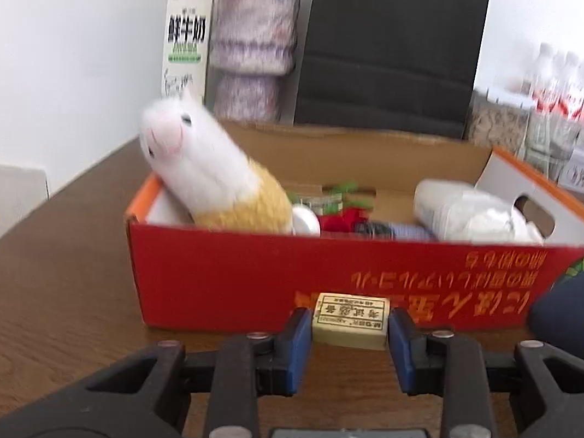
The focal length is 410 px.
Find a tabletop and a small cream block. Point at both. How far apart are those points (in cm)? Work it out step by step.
Tabletop: at (43, 304), depth ≈ 20.6 cm
Small cream block: at (350, 327), depth ≈ 13.6 cm
Gap across the image ≈ 20.0 cm
Depth gap = 20.6 - 13.6 = 7.0 cm
Straight-line distance = √(gap across the image² + depth gap²) = √(20.0² + 7.0²) = 21.2 cm
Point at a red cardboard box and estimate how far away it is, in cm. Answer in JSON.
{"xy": [255, 277], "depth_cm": 20.5}
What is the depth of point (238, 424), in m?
0.063
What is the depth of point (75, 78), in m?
0.647
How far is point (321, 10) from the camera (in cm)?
52.8
